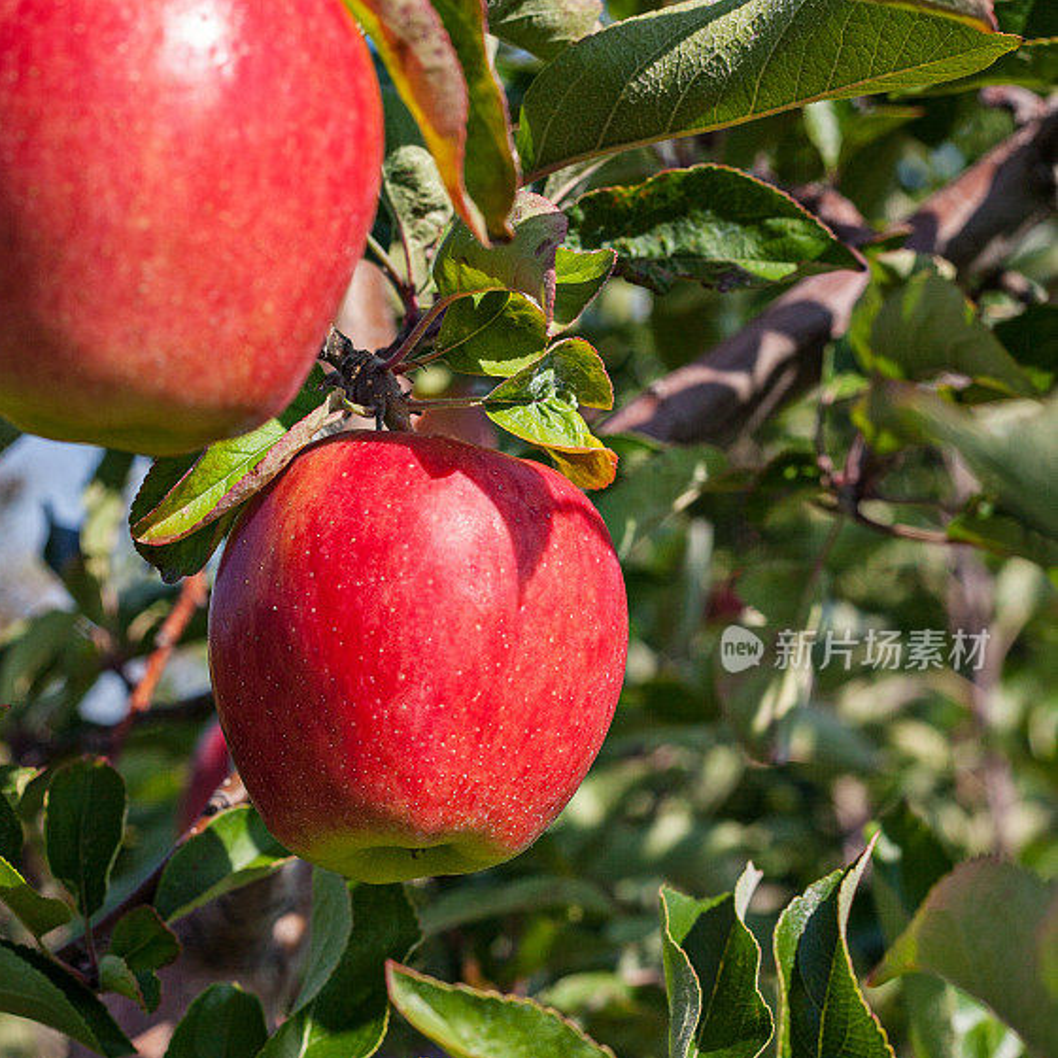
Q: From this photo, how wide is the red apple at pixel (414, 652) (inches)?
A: Best guess: 3.1 in.
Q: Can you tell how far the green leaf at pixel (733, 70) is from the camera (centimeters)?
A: The depth is 37.7 cm.
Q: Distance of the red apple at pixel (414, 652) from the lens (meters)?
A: Somewhere near 0.357 m.
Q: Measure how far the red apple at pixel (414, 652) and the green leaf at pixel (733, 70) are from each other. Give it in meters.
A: approx 0.122 m
